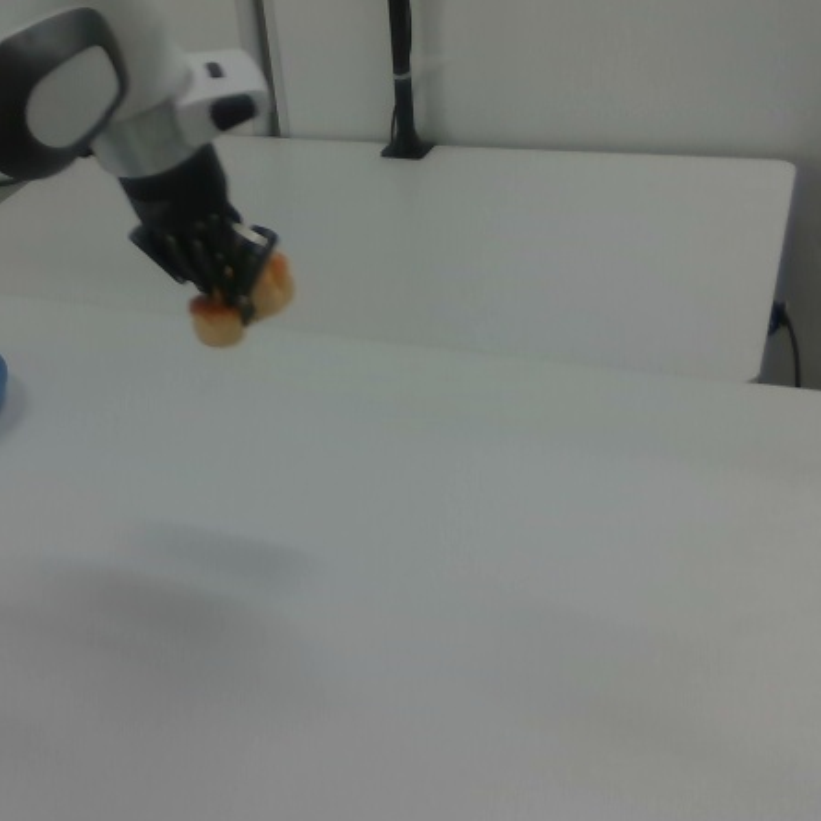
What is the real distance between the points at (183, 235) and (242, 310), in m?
0.087
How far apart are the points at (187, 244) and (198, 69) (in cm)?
14.2
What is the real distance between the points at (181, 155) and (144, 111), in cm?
4.5
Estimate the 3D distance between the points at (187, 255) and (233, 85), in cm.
15.6
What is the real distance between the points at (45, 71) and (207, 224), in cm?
21.0
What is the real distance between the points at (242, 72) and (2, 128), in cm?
19.4
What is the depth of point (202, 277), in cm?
89.3
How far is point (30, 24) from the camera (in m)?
0.656
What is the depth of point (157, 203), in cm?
80.0
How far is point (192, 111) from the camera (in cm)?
75.6
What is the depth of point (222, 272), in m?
0.870
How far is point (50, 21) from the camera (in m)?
0.662
